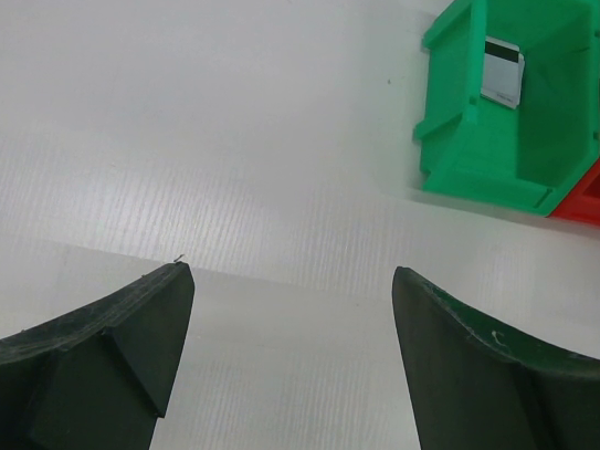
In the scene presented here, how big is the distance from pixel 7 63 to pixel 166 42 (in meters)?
0.108

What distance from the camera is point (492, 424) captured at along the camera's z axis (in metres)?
0.067

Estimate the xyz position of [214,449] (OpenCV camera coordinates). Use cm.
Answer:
(-5.9, 15.5, 29.7)

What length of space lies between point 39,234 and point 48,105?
9.0 cm

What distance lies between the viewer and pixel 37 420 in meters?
0.065

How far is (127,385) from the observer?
0.097 m

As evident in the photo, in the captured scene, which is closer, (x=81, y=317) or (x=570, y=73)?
(x=81, y=317)

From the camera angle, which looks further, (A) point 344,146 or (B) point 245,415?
(A) point 344,146

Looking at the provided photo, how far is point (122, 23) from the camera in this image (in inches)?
12.60

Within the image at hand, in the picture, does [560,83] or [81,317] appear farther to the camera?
[560,83]

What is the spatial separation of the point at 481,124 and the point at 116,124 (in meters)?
0.304

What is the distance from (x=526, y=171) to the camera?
37.7 centimetres

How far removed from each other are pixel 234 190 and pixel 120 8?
161 millimetres

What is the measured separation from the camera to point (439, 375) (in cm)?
9.5

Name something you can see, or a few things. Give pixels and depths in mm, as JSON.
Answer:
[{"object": "green bin", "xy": [465, 121], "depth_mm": 293}, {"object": "silvery-grey credit card", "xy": [501, 71], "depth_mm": 392}]

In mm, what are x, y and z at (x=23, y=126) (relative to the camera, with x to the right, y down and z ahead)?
(-189, -67, 294)

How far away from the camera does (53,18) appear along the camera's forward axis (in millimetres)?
309

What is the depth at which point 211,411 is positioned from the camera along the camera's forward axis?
30.0 cm
